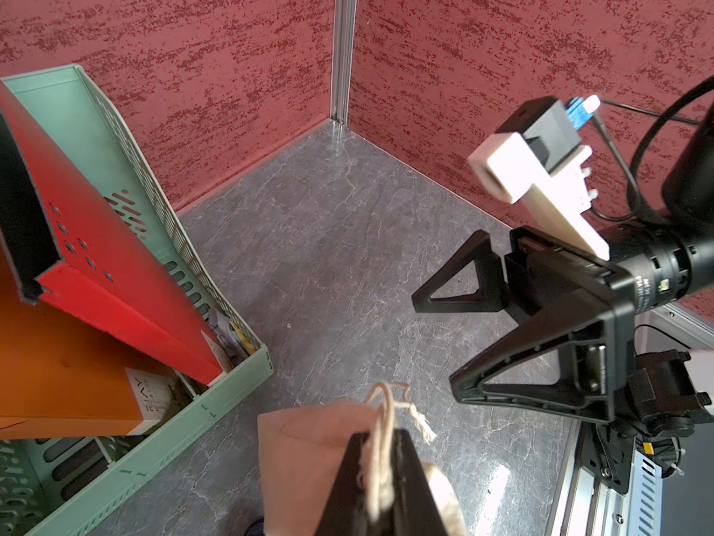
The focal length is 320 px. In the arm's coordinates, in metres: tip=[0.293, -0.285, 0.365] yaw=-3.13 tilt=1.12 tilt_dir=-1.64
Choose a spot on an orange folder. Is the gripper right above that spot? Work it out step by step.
Orange folder: pixel (33, 375)
Spot straight below the gripper: (380, 446)
Error right in the picture ~ -0.225 m
Error up in the picture ~ 0.061 m
Picture right, in the arm's axes = (cos(yaw), sin(yaw)) = (cos(-3.13), sin(-3.13)) = (-1.000, -0.012)
Picture up, in the arm's axes = (-sin(yaw), cos(yaw)) = (0.012, -1.000)
Move = error right * picture right + error up * picture up = -0.225 * (-1.000, -0.012) + 0.061 * (0.012, -1.000) = (0.226, -0.058) m
Target = tip + move = (0.293, -0.285) + (0.226, -0.058) = (0.519, -0.343) m
Distance to move = sqrt(0.226**2 + (-0.058)**2) = 0.233 m
Lined up (within 0.02 m)? 0.233 >= 0.02, so no
